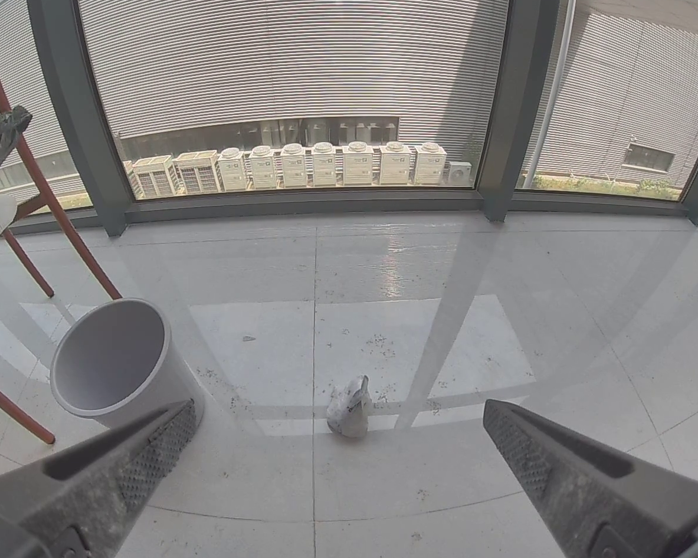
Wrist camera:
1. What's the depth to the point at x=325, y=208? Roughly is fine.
43 in
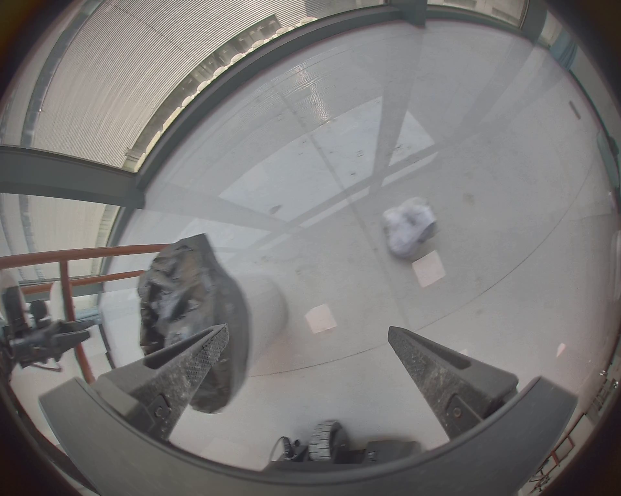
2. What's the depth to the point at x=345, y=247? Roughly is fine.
14 in
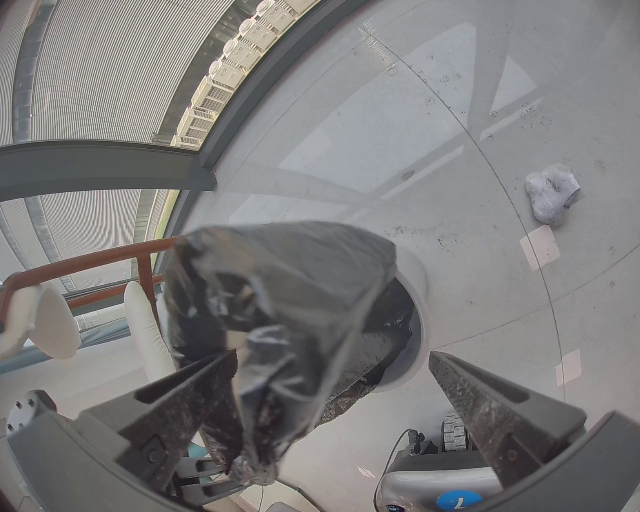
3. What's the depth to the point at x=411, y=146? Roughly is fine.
15 in
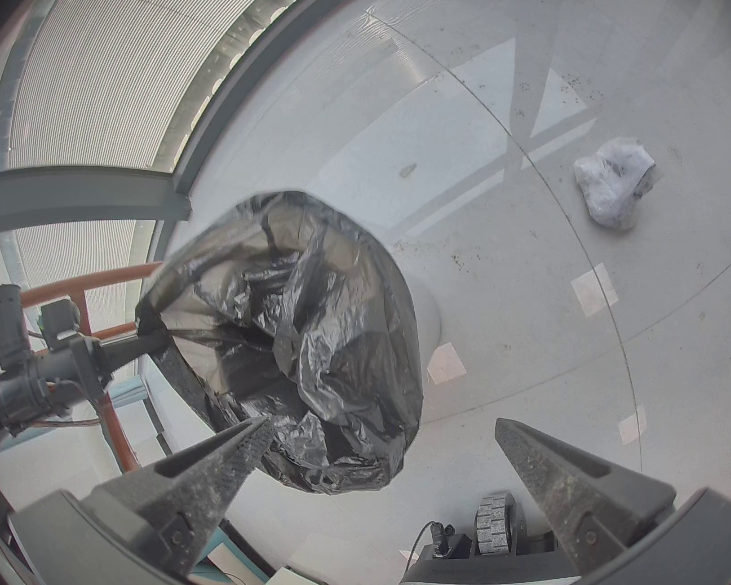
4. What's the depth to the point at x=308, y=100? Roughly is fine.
17 in
